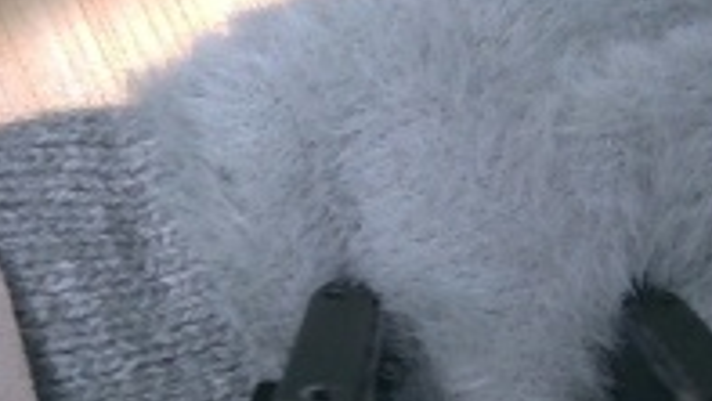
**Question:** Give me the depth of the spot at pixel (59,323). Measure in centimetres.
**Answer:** about 11.7 cm

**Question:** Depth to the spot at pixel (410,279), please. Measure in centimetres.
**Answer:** about 8.9 cm

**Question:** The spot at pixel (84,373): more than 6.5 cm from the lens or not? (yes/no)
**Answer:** yes

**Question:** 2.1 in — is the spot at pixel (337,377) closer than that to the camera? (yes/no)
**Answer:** no

